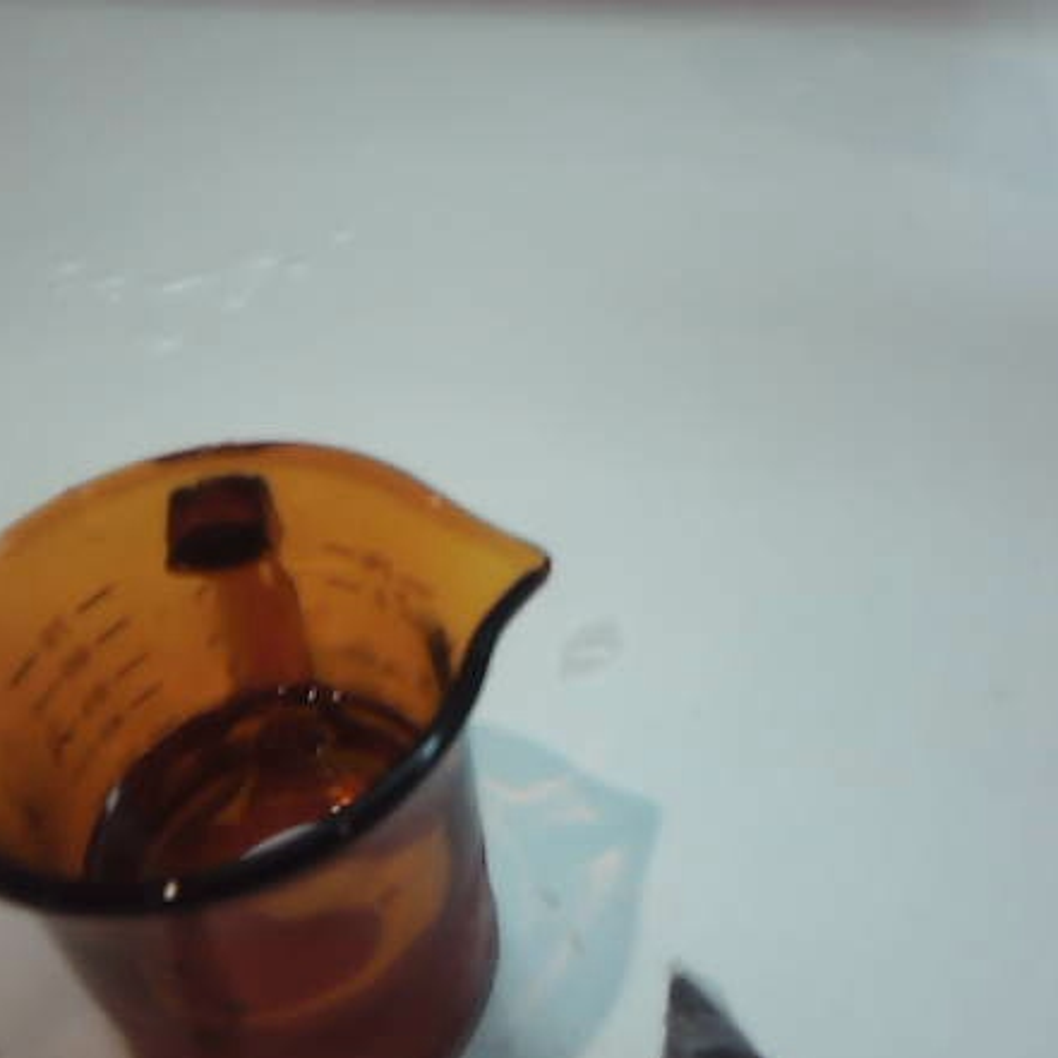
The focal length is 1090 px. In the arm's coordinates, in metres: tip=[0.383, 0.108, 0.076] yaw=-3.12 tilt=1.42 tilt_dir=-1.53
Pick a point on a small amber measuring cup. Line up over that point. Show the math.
Small amber measuring cup: pixel (293, 982)
Going straight down, the gripper lands at: (324, 996)
Offset right in the image ≈ -0.006 m
Offset up in the image ≈ 0.008 m
Image right, in the arm's axes = (cos(yaw), sin(yaw)) = (cos(-3.12), sin(-3.12)) = (-1.000, -0.022)
Image up, in the arm's axes = (-sin(yaw), cos(yaw)) = (0.022, -1.000)
Move = offset right × image right + offset up × image up = -0.006 × (-1.000, -0.022) + 0.008 × (0.022, -1.000) = (0.006, -0.008) m
New position = tip + move = (0.383, 0.108) + (0.006, -0.008) = (0.389, 0.100) m
Distance to move = √(0.006² + (-0.008)²) = 0.010 m
Lined up before moving (within 0.02 m)? 0.010 < 0.02, so yes
